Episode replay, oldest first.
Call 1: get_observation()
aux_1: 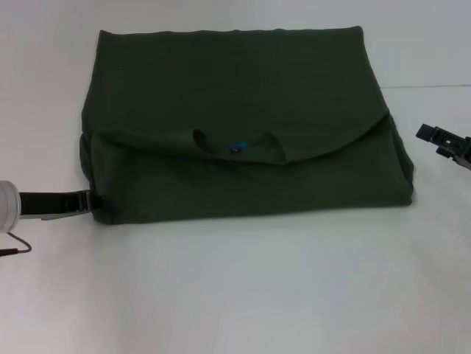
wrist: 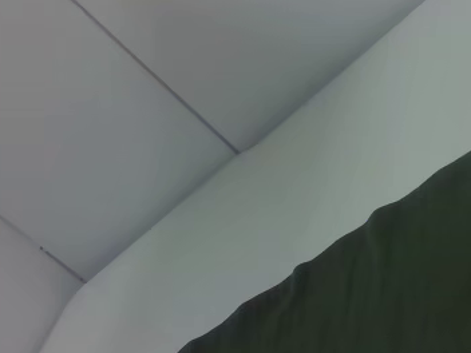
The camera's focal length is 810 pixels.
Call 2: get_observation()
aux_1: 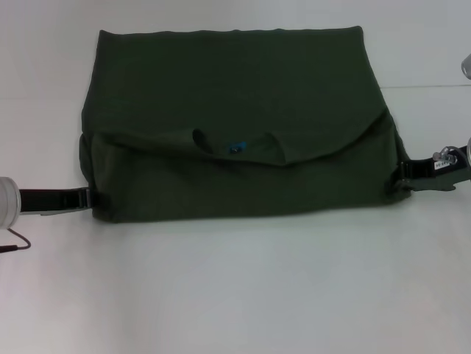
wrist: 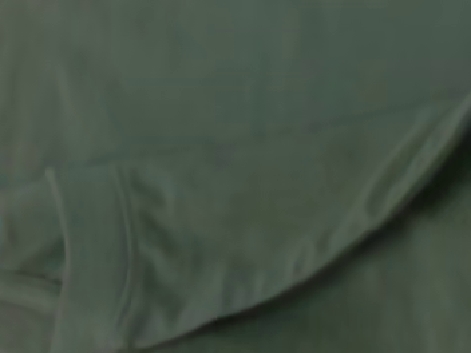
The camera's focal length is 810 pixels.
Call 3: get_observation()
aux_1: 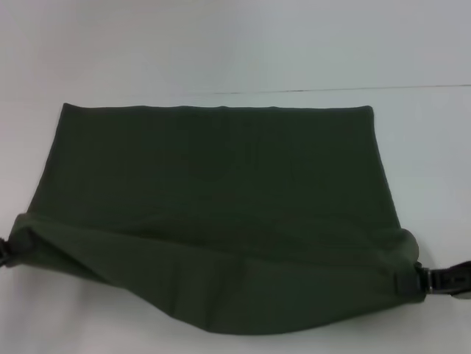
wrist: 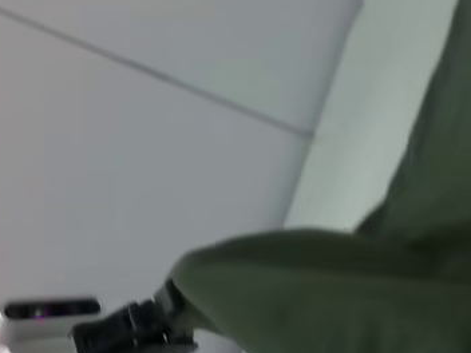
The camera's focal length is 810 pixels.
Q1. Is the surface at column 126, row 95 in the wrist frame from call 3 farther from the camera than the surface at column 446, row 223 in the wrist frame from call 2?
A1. yes

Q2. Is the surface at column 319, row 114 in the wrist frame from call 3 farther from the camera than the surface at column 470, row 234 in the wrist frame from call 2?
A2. yes

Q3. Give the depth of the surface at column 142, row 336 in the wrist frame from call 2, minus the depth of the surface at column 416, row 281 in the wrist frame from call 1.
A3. -21.9 cm

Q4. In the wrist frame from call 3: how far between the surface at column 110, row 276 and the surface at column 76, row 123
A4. 17.6 cm

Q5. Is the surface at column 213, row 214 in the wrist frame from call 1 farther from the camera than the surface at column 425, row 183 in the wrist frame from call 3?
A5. yes

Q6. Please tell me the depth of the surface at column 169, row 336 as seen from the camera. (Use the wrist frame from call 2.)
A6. 27.1 cm

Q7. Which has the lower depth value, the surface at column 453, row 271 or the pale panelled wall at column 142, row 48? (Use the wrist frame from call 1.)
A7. the surface at column 453, row 271

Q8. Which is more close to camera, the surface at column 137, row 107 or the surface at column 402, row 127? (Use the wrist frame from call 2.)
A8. the surface at column 402, row 127

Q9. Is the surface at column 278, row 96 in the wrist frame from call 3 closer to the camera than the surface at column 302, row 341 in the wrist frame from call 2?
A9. no

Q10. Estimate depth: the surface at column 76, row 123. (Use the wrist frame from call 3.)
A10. 93.4 cm

